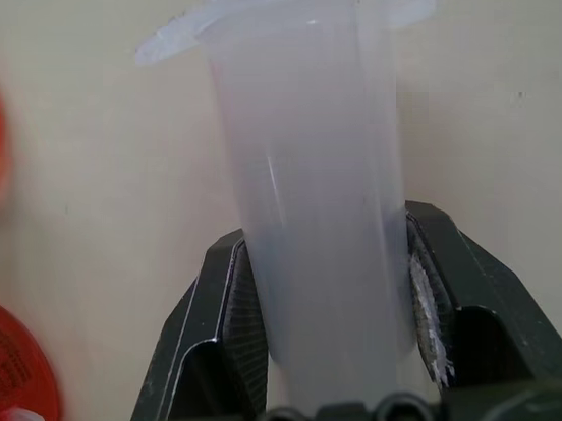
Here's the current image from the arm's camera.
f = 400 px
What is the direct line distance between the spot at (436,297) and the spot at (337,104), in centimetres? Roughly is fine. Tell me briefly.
approx 4 cm
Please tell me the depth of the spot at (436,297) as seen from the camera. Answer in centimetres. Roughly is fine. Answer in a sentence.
It's 7 cm away.
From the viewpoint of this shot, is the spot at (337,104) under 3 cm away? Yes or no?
No.
